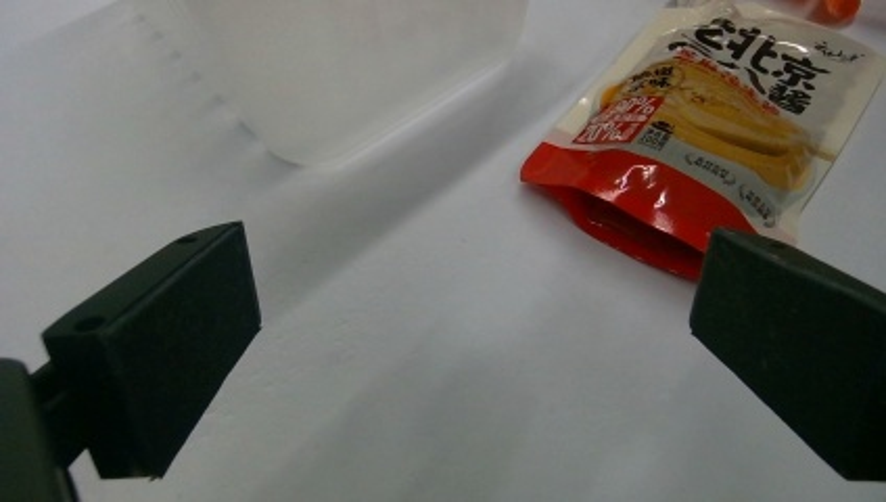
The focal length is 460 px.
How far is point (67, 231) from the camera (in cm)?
17.4
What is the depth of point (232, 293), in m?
0.080
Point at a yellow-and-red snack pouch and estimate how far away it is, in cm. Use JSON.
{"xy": [711, 126], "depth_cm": 16.1}
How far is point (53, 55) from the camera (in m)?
0.236
